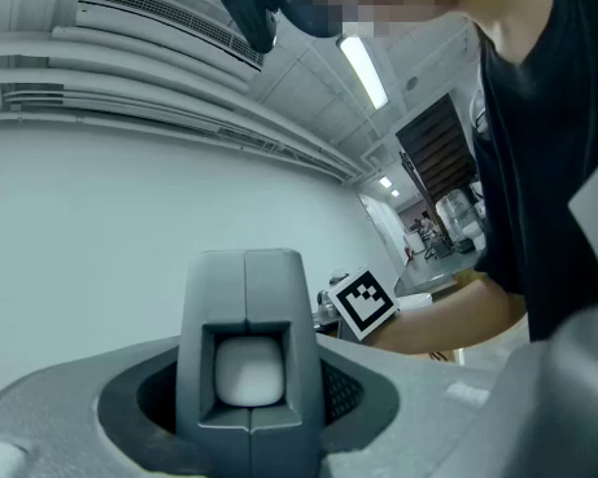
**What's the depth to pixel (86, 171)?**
approx. 0.624m

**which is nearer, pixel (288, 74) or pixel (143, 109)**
pixel (143, 109)

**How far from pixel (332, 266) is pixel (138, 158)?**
approx. 1.905m

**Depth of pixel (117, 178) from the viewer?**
approx. 0.764m

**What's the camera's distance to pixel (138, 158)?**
approx. 0.909m

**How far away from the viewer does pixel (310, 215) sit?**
approx. 2.172m

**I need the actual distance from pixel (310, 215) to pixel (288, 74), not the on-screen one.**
approx. 1.441m

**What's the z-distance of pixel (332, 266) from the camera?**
approx. 2.020m

